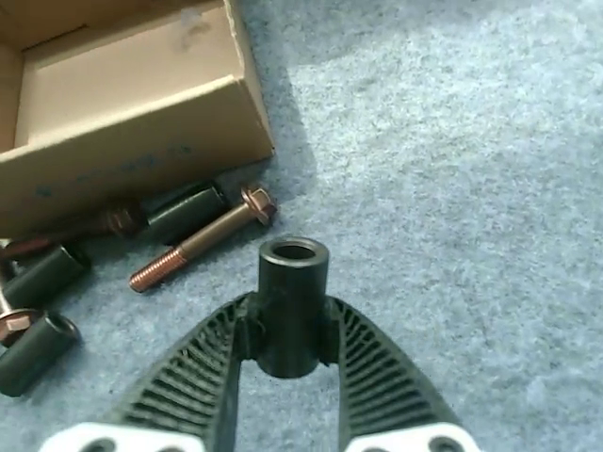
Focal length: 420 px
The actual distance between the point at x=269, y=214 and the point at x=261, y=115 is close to 5cm.
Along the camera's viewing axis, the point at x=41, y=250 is 21cm out.
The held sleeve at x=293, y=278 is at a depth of 10cm.
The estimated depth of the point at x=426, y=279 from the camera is 17cm.
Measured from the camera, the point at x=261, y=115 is 19cm away.
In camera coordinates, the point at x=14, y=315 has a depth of 19cm.
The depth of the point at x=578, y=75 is 20cm.
